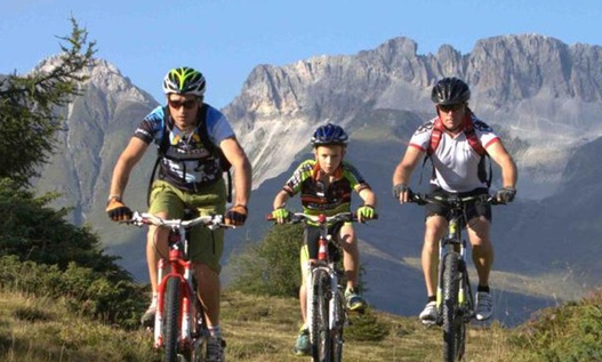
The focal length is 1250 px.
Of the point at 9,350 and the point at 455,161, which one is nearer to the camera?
the point at 9,350

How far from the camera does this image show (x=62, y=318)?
40.7 ft

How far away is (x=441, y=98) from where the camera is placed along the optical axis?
11.8 meters

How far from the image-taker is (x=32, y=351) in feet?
33.8

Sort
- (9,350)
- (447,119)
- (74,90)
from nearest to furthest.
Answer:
(9,350), (447,119), (74,90)

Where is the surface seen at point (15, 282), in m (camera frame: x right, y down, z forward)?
(-3.04, 1.08, 13.44)

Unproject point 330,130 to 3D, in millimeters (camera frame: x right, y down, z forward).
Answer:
(283, -479, 11854)

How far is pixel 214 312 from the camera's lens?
1038cm

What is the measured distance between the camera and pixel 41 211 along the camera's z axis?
1620cm

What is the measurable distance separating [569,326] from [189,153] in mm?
3361

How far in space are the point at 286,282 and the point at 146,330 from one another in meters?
39.0

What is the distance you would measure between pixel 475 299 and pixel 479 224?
2.65 feet

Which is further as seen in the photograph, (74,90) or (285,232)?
(285,232)

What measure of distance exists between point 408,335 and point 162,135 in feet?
39.5

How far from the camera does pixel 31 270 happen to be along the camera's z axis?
13.7 metres

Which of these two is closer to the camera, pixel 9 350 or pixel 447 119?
pixel 9 350

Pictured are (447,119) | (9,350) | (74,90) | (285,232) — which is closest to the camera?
(9,350)

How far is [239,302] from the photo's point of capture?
2611 cm

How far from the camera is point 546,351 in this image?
784 cm

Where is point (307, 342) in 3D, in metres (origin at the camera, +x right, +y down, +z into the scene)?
(0.07, 1.50, 11.66)

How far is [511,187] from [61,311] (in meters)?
4.71

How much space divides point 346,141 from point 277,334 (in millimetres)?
6470

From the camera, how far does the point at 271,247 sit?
56421 millimetres
